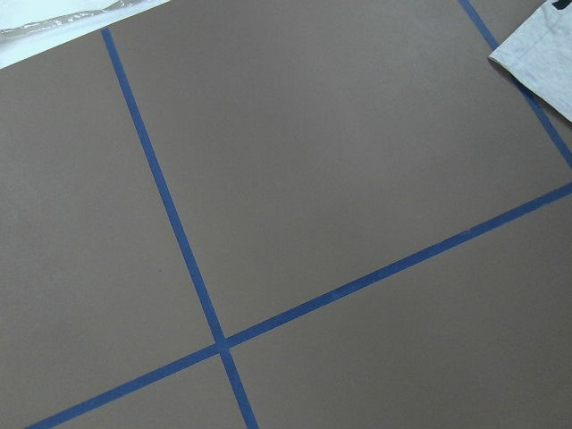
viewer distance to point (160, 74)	47.9 cm.
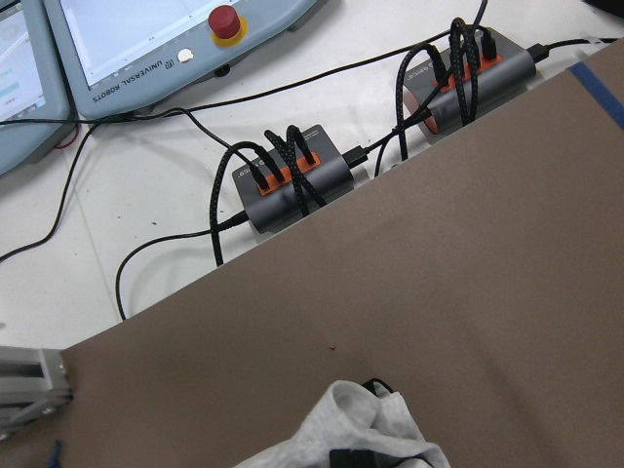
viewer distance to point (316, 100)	44.1 cm.
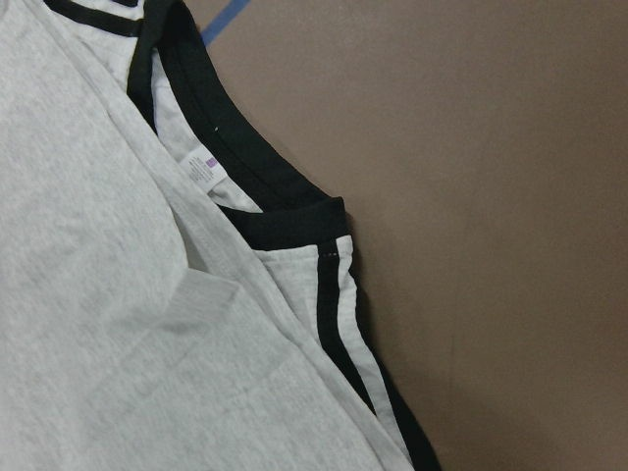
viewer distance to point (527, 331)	20.6 cm.
